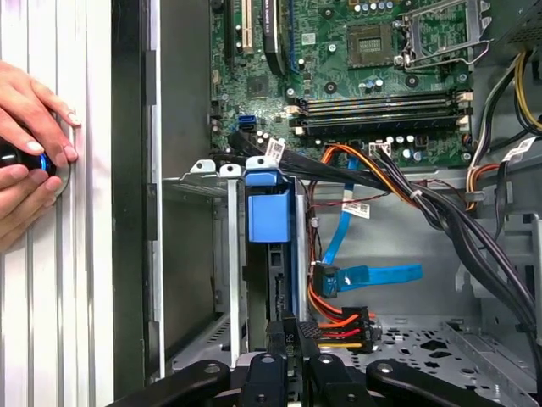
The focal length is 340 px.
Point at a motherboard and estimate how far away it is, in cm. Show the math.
Position in the image: (313, 74)
Endpoints: (212, 83), (470, 83)
Apparent size = 470 - 212 = 258 px
Real size ≈ 24.4 cm
Distance = focal length × real size / apparent size = 340 × 24.4 / 258 = 32.2 cm
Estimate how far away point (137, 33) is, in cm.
18.5
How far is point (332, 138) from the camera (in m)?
0.317
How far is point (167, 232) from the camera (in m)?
0.236
